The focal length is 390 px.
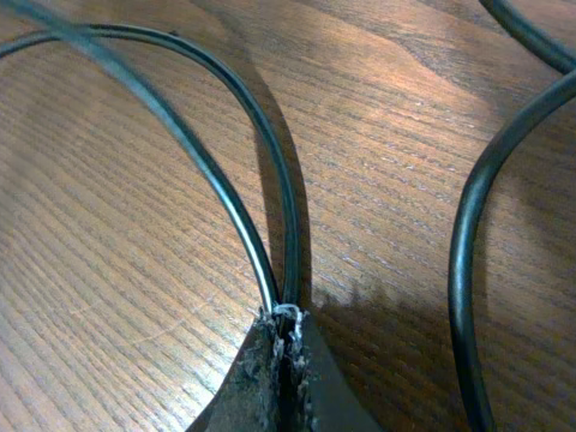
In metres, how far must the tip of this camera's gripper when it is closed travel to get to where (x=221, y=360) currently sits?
0.017

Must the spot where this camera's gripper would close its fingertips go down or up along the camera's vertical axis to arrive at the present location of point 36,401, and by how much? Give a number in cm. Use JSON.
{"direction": "down", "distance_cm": 2.2}

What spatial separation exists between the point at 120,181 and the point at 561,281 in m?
0.126

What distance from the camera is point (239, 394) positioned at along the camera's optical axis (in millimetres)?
66

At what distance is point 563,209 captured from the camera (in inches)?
3.48

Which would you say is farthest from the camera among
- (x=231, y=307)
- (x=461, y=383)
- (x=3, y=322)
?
(x=3, y=322)

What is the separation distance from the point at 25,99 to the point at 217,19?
0.287 feet

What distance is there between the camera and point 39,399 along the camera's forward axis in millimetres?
116

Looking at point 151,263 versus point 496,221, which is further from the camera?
point 151,263

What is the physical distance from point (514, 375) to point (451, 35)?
87 millimetres

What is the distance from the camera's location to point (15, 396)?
119mm

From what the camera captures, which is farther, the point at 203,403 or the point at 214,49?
the point at 214,49

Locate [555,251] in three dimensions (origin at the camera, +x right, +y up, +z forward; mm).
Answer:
(59, -8, 87)

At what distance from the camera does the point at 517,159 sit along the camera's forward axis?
3.70 inches

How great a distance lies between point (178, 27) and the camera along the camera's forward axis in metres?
0.139

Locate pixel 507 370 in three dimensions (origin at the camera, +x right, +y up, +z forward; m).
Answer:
(0.047, -0.033, 0.084)

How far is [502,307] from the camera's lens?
0.286 feet

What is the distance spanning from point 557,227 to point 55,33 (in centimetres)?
18.9

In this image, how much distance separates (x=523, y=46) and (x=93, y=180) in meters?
0.136

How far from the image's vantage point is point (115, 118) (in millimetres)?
137

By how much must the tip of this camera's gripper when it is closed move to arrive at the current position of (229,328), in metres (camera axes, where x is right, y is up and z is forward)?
(-0.013, 0.004, 0.009)

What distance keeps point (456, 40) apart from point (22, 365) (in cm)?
16.3

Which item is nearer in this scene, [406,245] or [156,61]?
[406,245]

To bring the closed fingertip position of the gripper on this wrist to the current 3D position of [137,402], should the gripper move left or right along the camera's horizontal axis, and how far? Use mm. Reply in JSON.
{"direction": "left", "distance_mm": 39}

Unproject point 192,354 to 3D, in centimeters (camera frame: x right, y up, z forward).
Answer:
(-2.6, -3.8, 10.5)

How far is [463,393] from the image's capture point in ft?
0.274

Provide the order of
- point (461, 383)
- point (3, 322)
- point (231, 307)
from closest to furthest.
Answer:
point (461, 383) < point (231, 307) < point (3, 322)
